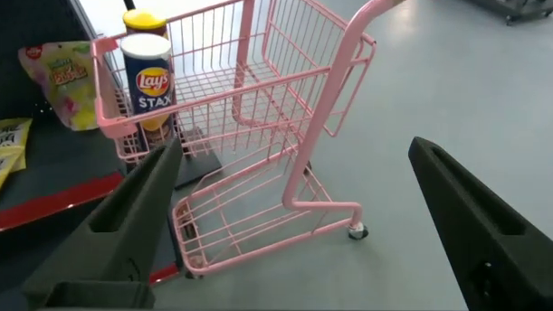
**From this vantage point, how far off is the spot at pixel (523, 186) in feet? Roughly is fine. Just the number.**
4

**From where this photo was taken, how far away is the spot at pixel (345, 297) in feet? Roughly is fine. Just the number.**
3

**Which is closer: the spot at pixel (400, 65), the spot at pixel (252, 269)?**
spot at pixel (252, 269)

